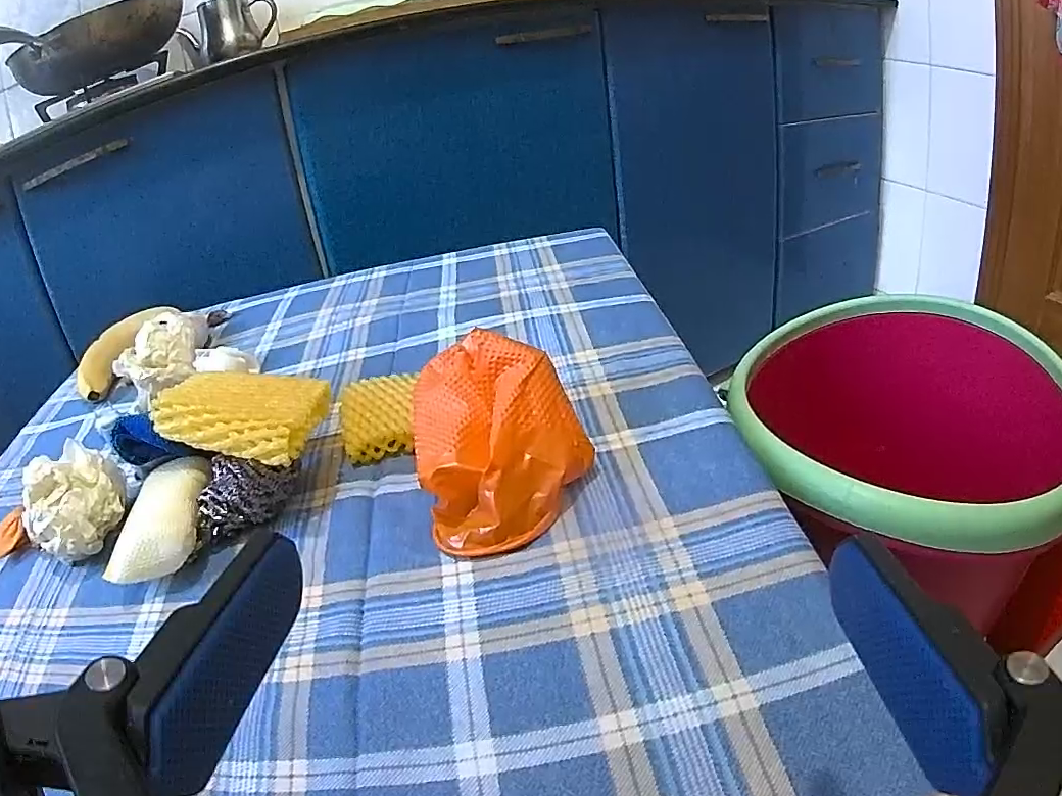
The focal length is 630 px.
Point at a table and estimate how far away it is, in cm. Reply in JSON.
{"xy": [556, 710], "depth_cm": 18.7}
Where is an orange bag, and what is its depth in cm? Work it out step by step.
Location: (495, 439)
Edges: (415, 461), (578, 418)
Size in the image = sqrt((578 - 415)^2 + (461 - 418)^2) = 169 px
True size: about 7.7 cm
Distance from the camera = focal length * true size / size in the image = 630 * 7.7 / 169 = 28.7 cm
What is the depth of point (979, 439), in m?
0.41
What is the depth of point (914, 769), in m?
0.14
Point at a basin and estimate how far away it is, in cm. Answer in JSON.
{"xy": [923, 447], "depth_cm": 45.5}
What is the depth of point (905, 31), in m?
1.13
